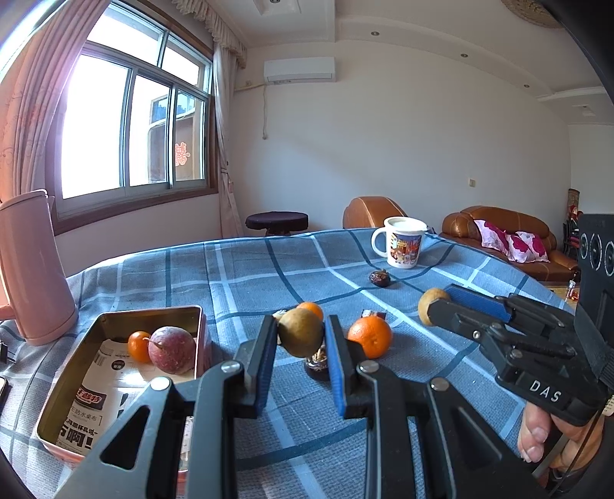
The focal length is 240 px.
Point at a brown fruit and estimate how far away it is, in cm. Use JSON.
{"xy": [299, 329], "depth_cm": 11.3}
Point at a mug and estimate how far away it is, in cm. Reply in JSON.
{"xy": [403, 231], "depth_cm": 44.7}
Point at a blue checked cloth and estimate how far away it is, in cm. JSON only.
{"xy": [299, 451], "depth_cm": 13.3}
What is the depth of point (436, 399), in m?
0.056
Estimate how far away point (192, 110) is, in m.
1.759
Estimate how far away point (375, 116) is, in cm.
211.0
